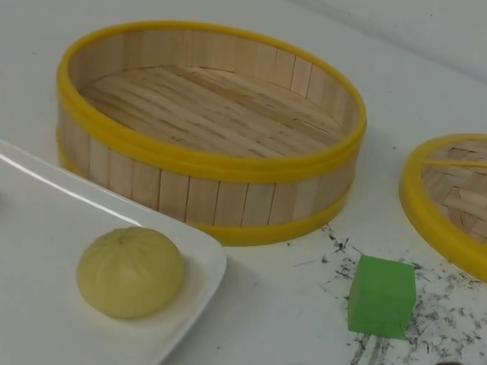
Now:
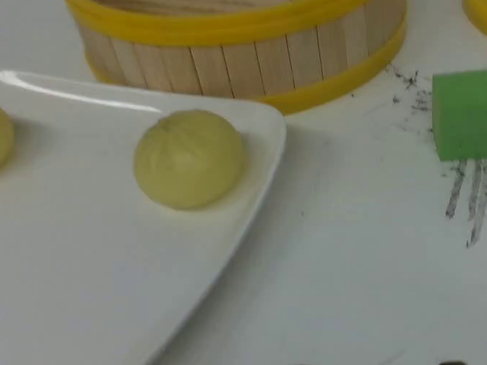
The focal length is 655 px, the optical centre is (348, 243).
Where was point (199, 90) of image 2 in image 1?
[156, 204]
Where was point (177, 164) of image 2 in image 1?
[122, 278]
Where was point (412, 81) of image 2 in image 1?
[342, 246]
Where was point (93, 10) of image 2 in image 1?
[83, 110]
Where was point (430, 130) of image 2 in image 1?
[346, 298]
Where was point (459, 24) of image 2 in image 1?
[393, 206]
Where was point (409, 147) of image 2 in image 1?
[325, 308]
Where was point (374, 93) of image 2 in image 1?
[307, 247]
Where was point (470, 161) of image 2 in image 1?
[373, 337]
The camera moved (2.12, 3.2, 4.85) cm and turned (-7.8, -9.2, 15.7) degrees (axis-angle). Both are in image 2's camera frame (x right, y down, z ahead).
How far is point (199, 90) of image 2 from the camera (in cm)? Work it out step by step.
Match in image 1: (156, 204)
Lens distortion: small
Corrected for the turn = (156, 204) rotated by (7.8, 9.2, -15.7) degrees = (248, 156)
Disparity in y = 156 - 90 = 66 px
Pixels from centre = 156 - 243 = -87 px
Depth = (focal length * move down - pixels from centre * move ahead) / disparity = (655 * 3.2 - (-87) * 4.85) / 66 = (2096 - (-421.95)) / 66 = 2517.95 / 66 = 38.2 cm
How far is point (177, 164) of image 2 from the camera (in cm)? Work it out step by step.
Match in image 1: (122, 278)
Lens distortion: small
Corrected for the turn = (122, 278) rotated by (7.8, 9.2, -15.7) degrees = (239, 233)
Disparity in y = 233 - 164 = 69 px
Pixels from centre = 233 - 243 = -10 px
Depth = (focal length * move down - pixels from centre * move ahead) / disparity = (655 * 3.2 - (-10) * 4.85) / 69 = (2096 - (-48.5)) / 69 = 2144.5 / 69 = 31.1 cm
